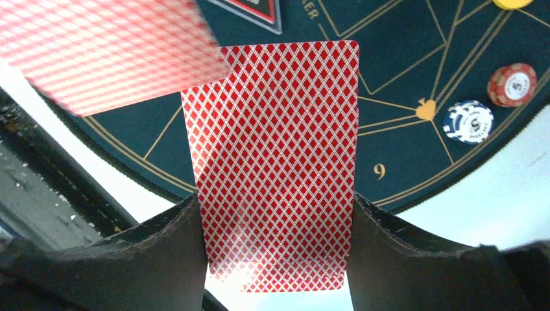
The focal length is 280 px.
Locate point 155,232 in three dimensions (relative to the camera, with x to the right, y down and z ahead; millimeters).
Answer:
(-36, 23, 83)

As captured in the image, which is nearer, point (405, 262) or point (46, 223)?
point (405, 262)

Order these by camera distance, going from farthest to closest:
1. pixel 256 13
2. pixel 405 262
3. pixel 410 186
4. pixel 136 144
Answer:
pixel 410 186 → pixel 136 144 → pixel 256 13 → pixel 405 262

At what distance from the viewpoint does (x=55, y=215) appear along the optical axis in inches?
10.66

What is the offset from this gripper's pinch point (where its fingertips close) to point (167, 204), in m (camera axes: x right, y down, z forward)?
(-0.110, 0.031, 0.132)

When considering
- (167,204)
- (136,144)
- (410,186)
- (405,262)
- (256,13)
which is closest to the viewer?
(405,262)

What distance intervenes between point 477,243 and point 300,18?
33.0 centimetres

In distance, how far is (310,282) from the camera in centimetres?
12.5

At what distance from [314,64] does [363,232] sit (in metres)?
0.061

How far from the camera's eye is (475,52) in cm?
27.5

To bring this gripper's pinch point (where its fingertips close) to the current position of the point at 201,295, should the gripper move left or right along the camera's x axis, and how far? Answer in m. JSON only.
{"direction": "left", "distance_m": 0.031}

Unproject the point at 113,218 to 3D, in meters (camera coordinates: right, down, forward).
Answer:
(-0.170, 0.065, 0.288)

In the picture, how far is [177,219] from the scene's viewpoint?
0.310 ft

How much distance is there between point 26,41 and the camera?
2.98 inches

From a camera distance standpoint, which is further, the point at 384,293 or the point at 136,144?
the point at 136,144

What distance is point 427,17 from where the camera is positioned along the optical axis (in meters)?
0.262

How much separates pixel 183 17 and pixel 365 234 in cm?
8.9

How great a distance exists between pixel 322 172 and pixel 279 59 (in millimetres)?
44

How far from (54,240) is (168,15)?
0.998 ft

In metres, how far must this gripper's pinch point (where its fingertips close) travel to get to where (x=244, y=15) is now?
0.166

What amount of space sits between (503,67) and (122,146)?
0.383 m

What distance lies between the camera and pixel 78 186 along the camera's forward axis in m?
0.277

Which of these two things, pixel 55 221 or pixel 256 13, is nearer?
pixel 256 13

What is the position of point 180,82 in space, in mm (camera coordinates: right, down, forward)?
(-32, -24, 91)

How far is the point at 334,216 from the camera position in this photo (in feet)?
0.370

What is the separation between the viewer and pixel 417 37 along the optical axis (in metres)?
0.265

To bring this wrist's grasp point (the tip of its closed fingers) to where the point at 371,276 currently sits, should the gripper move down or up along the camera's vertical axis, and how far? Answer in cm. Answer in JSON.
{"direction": "down", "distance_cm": 2.2}
